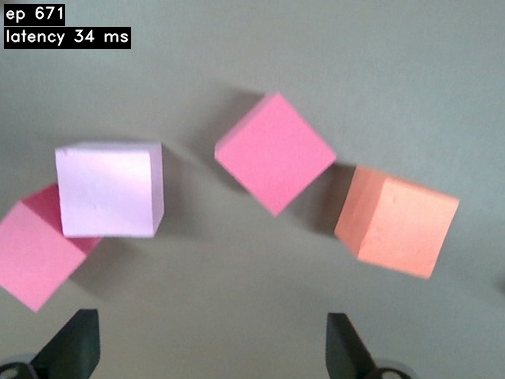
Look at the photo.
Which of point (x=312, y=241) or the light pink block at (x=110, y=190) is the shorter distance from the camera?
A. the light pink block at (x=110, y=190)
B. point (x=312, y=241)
A. the light pink block at (x=110, y=190)
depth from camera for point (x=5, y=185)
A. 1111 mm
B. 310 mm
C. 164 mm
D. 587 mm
B. 310 mm
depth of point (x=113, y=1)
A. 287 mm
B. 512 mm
A. 287 mm
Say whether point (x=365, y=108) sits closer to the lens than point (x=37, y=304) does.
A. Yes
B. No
B. No
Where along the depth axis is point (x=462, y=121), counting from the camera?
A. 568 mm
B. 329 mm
B. 329 mm
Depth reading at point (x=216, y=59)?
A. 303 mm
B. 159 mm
A. 303 mm
